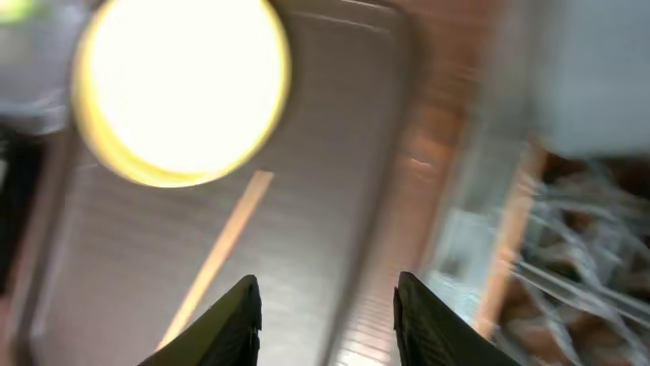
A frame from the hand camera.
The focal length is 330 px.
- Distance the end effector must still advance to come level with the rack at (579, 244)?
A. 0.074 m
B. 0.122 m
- B. 0.122 m
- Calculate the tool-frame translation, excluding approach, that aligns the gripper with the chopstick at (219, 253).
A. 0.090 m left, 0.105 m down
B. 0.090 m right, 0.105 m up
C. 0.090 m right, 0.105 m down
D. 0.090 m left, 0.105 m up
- A. 0.090 m left, 0.105 m down
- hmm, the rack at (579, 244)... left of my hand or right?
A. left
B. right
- B. right
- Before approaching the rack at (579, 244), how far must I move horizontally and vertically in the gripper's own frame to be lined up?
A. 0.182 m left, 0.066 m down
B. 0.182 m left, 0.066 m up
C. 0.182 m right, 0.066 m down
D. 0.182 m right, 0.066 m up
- C. 0.182 m right, 0.066 m down
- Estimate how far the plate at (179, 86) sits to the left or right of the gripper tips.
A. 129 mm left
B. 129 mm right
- A. 129 mm left
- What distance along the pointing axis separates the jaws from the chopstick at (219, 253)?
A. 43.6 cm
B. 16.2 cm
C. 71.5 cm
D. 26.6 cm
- B. 16.2 cm
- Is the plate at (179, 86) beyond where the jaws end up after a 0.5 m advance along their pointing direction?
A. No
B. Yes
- A. No
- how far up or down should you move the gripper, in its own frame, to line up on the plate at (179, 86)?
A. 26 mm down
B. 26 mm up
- B. 26 mm up
